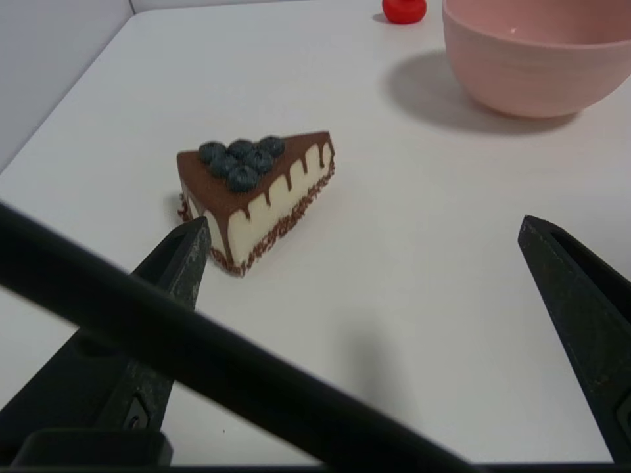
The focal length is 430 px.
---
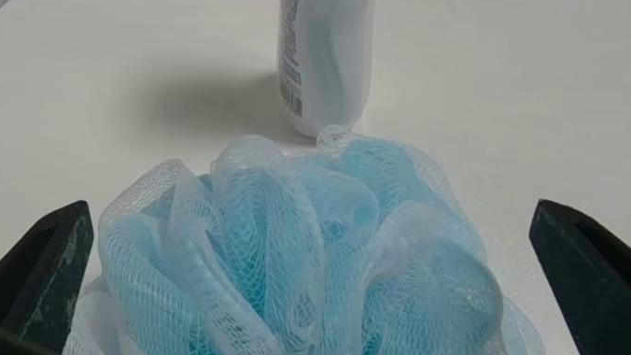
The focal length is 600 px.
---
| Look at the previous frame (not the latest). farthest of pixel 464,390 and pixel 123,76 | Pixel 123,76 |
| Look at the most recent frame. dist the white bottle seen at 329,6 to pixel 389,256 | 124 mm |
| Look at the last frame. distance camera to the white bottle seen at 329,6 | 235 mm |
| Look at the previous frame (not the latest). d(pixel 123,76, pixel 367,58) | 247 mm |
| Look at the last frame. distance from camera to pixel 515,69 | 318 mm |
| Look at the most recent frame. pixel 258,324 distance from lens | 128 mm |
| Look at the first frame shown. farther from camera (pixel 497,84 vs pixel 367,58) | Pixel 367,58 |
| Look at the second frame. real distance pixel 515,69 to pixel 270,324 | 234 mm |
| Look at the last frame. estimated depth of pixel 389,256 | 143 mm |
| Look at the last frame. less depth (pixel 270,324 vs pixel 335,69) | Pixel 270,324 |
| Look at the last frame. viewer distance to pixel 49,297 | 92 mm |
